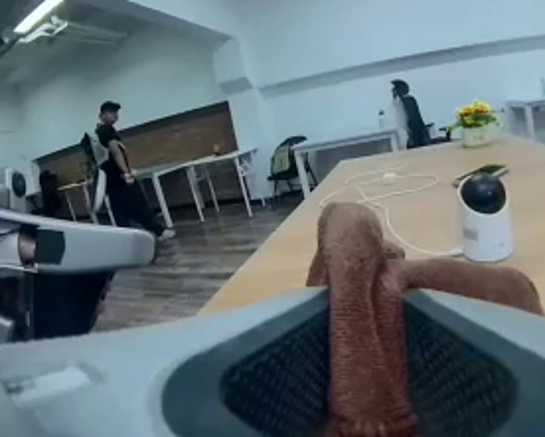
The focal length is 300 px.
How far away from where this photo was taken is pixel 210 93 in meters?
3.84

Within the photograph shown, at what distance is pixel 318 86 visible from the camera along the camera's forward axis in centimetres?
330.1

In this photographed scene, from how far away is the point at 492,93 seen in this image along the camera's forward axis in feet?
8.15

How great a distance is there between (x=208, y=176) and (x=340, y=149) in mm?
1851

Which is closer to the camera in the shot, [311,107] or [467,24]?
[467,24]

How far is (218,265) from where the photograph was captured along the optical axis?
8.367 ft

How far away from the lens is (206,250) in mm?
2970

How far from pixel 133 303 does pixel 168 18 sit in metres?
2.37

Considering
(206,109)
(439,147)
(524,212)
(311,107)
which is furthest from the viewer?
(206,109)

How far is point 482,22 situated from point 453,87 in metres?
0.84

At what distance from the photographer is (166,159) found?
4501mm

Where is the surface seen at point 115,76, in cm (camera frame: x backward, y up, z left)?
(-437.3, 202.2, 256.8)

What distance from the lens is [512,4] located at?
194.8 centimetres

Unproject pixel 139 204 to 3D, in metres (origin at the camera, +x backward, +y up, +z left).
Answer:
(-3.654, 0.117, 1.569)

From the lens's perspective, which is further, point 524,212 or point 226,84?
point 226,84

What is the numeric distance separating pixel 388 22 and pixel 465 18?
0.89m

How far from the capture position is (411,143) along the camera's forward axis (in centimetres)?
270.9

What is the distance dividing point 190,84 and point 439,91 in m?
3.24

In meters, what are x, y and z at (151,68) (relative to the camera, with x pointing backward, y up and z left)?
(-4.067, 2.024, 1.864)

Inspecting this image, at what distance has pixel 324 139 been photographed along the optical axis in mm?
2767

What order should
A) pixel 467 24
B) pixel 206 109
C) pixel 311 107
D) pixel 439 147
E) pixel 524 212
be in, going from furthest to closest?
pixel 206 109 → pixel 311 107 → pixel 467 24 → pixel 439 147 → pixel 524 212

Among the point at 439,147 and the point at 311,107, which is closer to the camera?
the point at 439,147

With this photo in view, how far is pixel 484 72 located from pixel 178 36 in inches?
157.80
